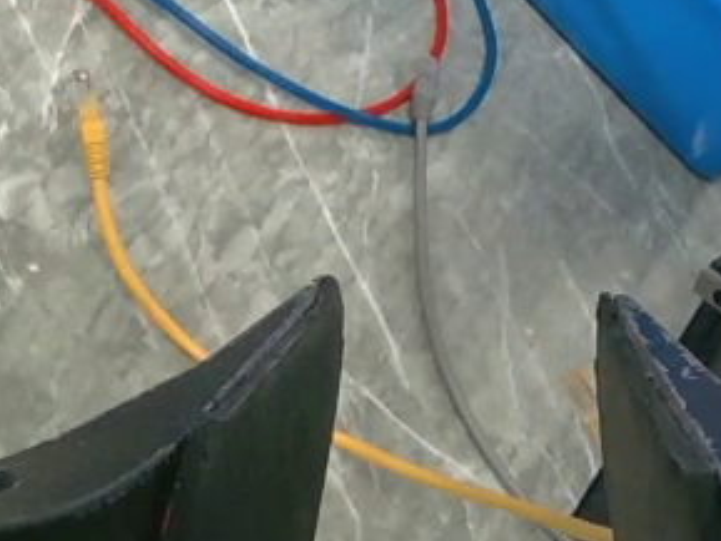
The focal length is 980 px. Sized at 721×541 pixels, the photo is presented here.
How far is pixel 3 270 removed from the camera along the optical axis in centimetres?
42.1

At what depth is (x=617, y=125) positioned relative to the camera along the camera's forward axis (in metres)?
0.622

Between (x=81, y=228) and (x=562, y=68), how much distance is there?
0.328 meters

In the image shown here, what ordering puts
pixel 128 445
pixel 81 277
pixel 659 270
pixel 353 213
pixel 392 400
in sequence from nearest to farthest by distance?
pixel 128 445 < pixel 81 277 < pixel 392 400 < pixel 353 213 < pixel 659 270

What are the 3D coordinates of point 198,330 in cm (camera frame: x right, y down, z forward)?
(-6.9, 2.5, 44.5)

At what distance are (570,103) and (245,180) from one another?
0.234m

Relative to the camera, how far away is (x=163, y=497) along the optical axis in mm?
82

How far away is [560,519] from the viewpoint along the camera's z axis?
0.467 meters

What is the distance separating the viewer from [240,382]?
0.107 m

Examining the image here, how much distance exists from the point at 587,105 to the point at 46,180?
0.337 metres

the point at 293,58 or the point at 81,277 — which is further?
the point at 293,58

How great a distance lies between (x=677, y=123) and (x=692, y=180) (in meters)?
0.044

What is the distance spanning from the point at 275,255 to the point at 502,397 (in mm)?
134

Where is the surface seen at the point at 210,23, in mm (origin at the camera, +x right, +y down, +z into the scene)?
(-77, -129, 517)

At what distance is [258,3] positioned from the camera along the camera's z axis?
0.536m

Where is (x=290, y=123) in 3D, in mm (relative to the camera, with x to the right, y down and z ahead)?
(-35, -76, 511)

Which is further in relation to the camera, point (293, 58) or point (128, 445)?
point (293, 58)

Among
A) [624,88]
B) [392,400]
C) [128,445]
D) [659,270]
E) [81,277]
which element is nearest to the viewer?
[128,445]

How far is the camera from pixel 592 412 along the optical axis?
51.6 centimetres

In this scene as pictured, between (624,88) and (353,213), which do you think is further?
(624,88)

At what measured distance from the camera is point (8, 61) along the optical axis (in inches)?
18.12

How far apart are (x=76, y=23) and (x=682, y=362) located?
0.431 m

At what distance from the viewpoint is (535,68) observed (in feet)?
2.001
